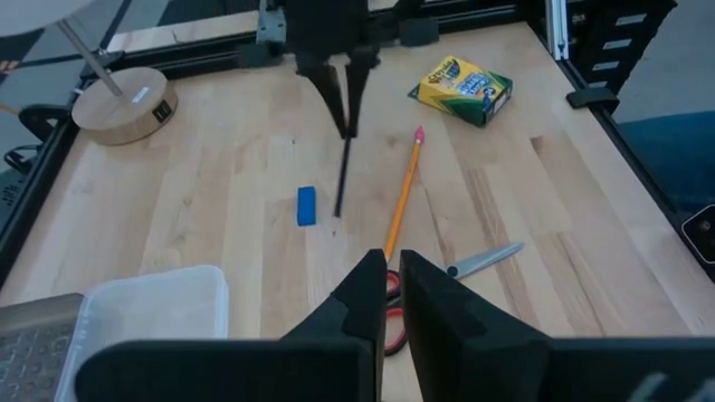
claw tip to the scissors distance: 272 millimetres
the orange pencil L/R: Right
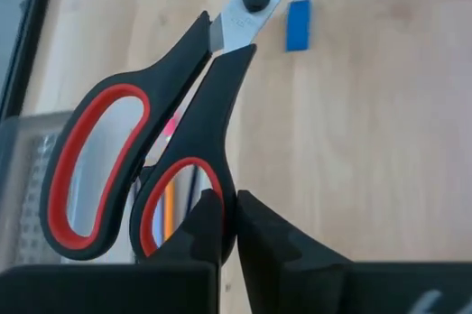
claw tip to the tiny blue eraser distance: 244 millimetres
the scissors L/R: Left
